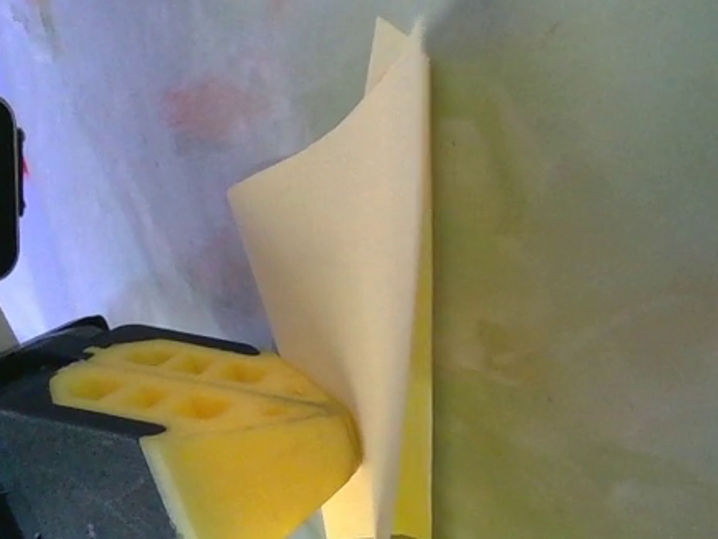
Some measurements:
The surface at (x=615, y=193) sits 6.8 centimeters from the camera.
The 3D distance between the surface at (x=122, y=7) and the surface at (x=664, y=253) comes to 19.2 centimeters.
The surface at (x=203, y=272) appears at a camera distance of 20.2 centimeters.
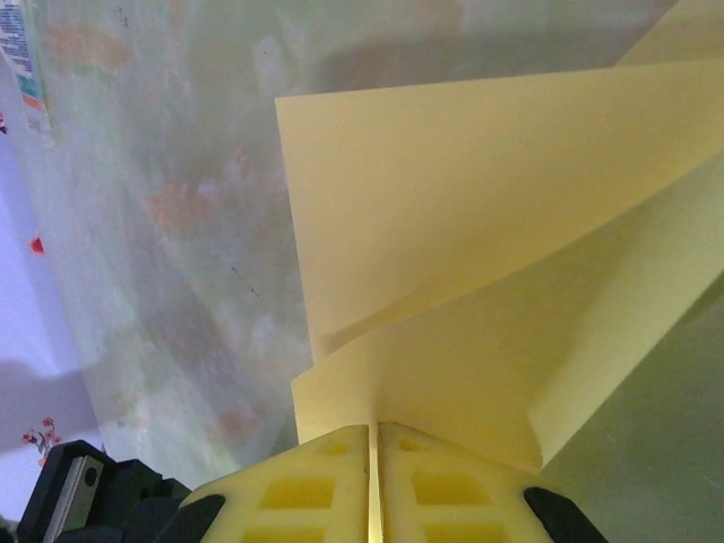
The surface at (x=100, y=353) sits 41.8 centimeters from the camera.
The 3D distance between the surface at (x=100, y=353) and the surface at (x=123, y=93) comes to 30.9 centimeters.
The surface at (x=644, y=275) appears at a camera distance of 6.0 centimeters.
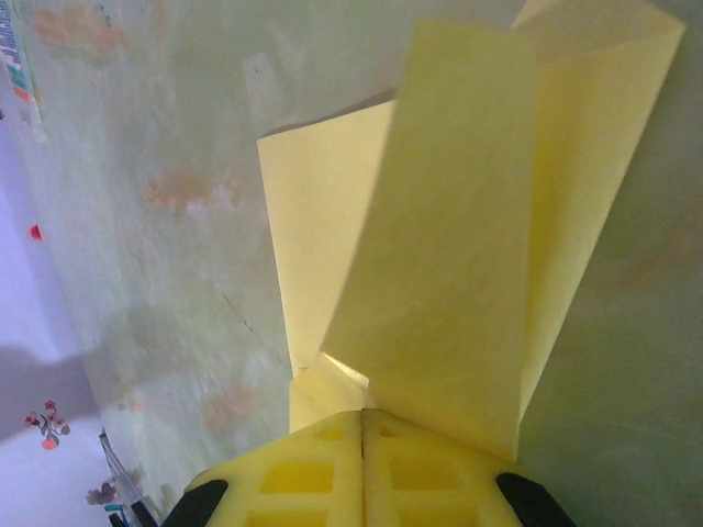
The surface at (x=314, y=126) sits 8.3 centimeters from the camera.
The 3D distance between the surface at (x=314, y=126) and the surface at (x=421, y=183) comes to 2.8 centimeters.
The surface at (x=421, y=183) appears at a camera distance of 6.7 centimeters.
